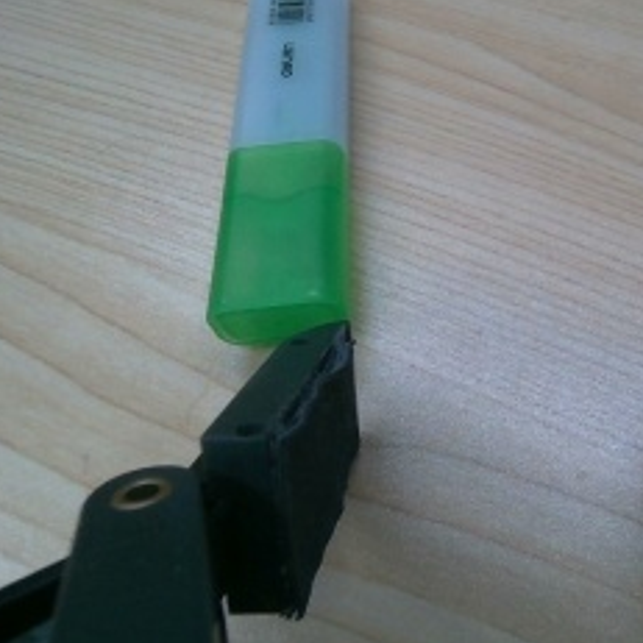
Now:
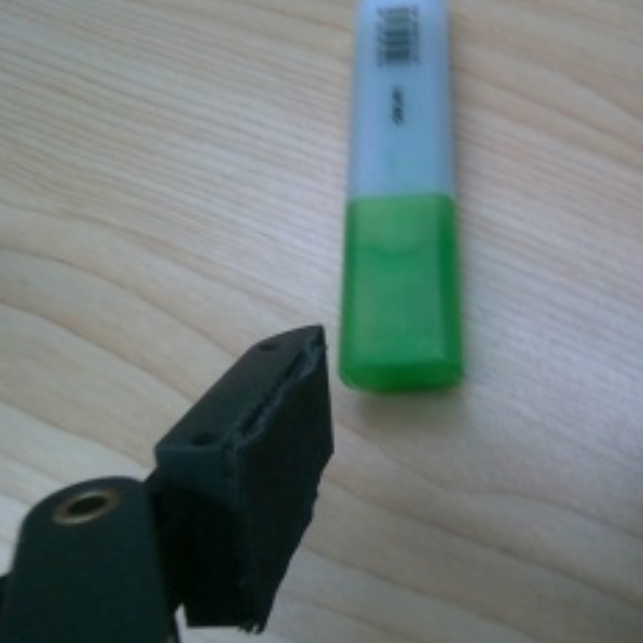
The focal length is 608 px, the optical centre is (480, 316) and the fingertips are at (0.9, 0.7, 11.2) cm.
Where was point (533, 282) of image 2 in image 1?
[432, 234]
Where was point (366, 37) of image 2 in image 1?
[259, 0]
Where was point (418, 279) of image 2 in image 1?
[299, 223]
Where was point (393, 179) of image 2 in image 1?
[278, 129]
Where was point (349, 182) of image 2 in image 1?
[232, 134]
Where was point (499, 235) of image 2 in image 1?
[398, 190]
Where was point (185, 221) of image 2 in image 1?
[59, 187]
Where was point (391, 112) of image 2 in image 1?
[280, 67]
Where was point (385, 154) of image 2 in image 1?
[272, 106]
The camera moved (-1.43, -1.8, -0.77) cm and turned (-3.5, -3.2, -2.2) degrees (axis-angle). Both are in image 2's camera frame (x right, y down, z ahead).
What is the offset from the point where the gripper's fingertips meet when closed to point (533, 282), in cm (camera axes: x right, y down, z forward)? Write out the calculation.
In image 1: (432, 234)
Lens distortion: small
Without the rotation = (432, 234) rotated by (3.5, 3.2, 2.2) degrees = (470, 195)
Disparity in y = 195 − 282 = -87 px
Pixels from centre = 195 − 316 = -121 px
Depth = (focal length × move down − pixels from centre × move ahead) ÷ disparity = (608 × (-1.8) − (-121) × (-0.77)) ÷ (-87) = (-1094.4 − 93.17) ÷ (-87) = -1187.57 ÷ (-87) = 13.7 cm
Right of the camera = (x − centre x) × depth ÷ focal length = (533 − 480) × 13.7 ÷ 608 = 1.2 cm
Down from the camera = (y − centre y) × depth ÷ focal length = (282 − 316) × 13.7 ÷ 608 = -0.8 cm
Offset = (right, down, depth) − fingertips = (1.2, -0.8, 13.7) − (0.9, 0.7, 11.2) = (0.3, -1.5, 2.5) cm
Is that point where the fingertips would close? no
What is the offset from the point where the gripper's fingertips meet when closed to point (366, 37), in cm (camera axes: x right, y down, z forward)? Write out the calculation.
In image 1: (259, 0)
Lens distortion: small
Without the rotation = (259, 0) rotated by (3.5, 3.2, 2.2) degrees = (303, -50)
Disparity in y = -50 − 37 = -87 px
Pixels from centre = -50 − 316 = -366 px
Depth = (focal length × move down − pixels from centre × move ahead) ÷ disparity = (608 × (-1.8) − (-366) × (-0.77)) ÷ (-87) = (-1094.4 − 281.82) ÷ (-87) = -1376.22 ÷ (-87) = 15.8 cm
Right of the camera = (x − centre x) × depth ÷ focal length = (366 − 480) × 15.8 ÷ 608 = -3.0 cm
Down from the camera = (y − centre y) × depth ÷ focal length = (37 − 316) × 15.8 ÷ 608 = -7.3 cm
Offset = (right, down, depth) − fingertips = (-3.0, -7.3, 15.8) − (0.9, 0.7, 11.2) = (-3.9, -8.0, 4.6) cm
Is that point where the fingertips would close? no
